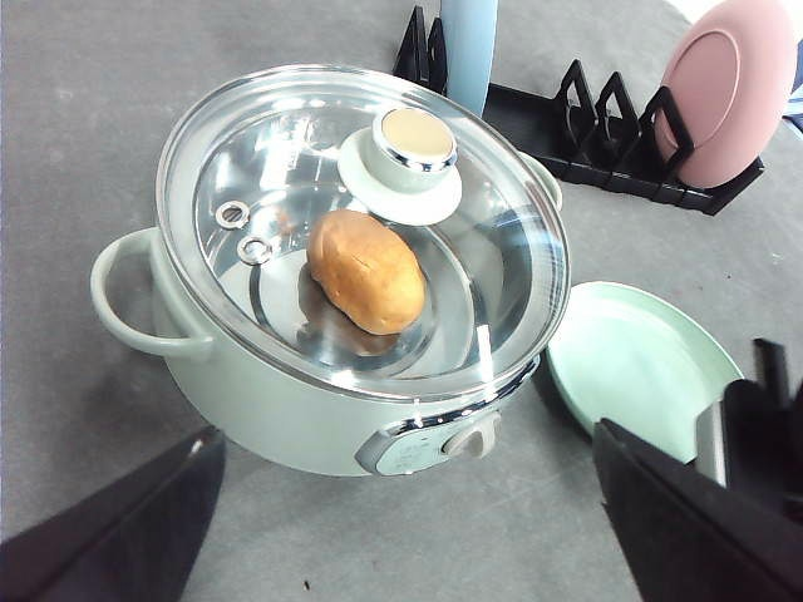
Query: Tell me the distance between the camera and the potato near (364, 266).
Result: approx. 35.9 centimeters
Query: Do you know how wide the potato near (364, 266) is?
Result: approx. 6.2 centimeters
